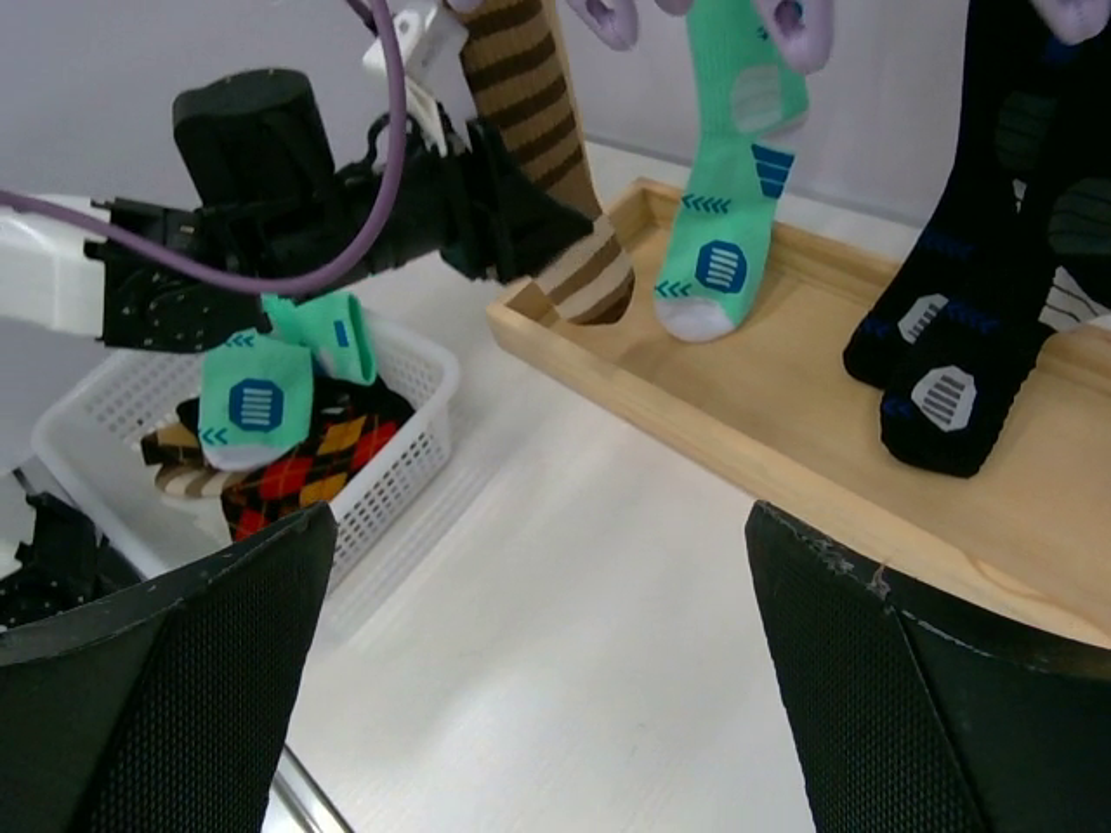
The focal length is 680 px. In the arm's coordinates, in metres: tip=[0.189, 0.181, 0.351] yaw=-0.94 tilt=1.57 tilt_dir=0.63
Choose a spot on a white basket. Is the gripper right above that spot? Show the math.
White basket: pixel (374, 478)
Going straight down, the gripper lands at: (665, 815)
Gap right in the picture: about -0.176 m
Gap up in the picture: about 0.202 m
Picture right, in the arm's axes = (cos(yaw), sin(yaw)) = (cos(-0.94), sin(-0.94)) = (0.590, -0.808)
Picture up, in the arm's axes = (-sin(yaw), cos(yaw)) = (0.808, 0.590)
Move = gap right * picture right + gap up * picture up = -0.176 * (0.590, -0.808) + 0.202 * (0.808, 0.590) = (0.059, 0.261) m
Goal = tip + move = (0.189, 0.181) + (0.059, 0.261) = (0.248, 0.442) m
Distance to move = sqrt(0.059^2 + 0.261^2) = 0.268 m
Lined up (within 0.02 m)? 0.268 >= 0.02, so no
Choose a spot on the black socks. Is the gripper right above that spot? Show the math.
Black socks: pixel (955, 347)
Going straight down, the gripper lands at: (665, 815)
Gap right in the picture: about 0.241 m
Gap up in the picture: about 0.265 m
Picture right, in the arm's axes = (cos(yaw), sin(yaw)) = (cos(-0.94), sin(-0.94)) = (0.590, -0.808)
Picture up, in the arm's axes = (-sin(yaw), cos(yaw)) = (0.808, 0.590)
Move = gap right * picture right + gap up * picture up = 0.241 * (0.590, -0.808) + 0.265 * (0.808, 0.590) = (0.356, -0.038) m
Goal = tip + move = (0.189, 0.181) + (0.356, -0.038) = (0.545, 0.143) m
Distance to move = sqrt(0.356^2 + (-0.038)^2) = 0.358 m
Lined up (within 0.02 m)? 0.358 >= 0.02, so no
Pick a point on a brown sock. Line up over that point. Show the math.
Brown sock: pixel (556, 174)
Going straight down, the gripper lands at: (665, 815)
Gap right in the picture: about -0.015 m
Gap up in the picture: about 0.323 m
Picture right, in the arm's axes = (cos(yaw), sin(yaw)) = (cos(-0.94), sin(-0.94)) = (0.590, -0.808)
Picture up, in the arm's axes = (-sin(yaw), cos(yaw)) = (0.808, 0.590)
Move = gap right * picture right + gap up * picture up = -0.015 * (0.590, -0.808) + 0.323 * (0.808, 0.590) = (0.252, 0.203) m
Goal = tip + move = (0.189, 0.181) + (0.252, 0.203) = (0.441, 0.384) m
Distance to move = sqrt(0.252^2 + 0.203^2) = 0.324 m
Already lined up (within 0.02 m)? 0.324 >= 0.02, so no
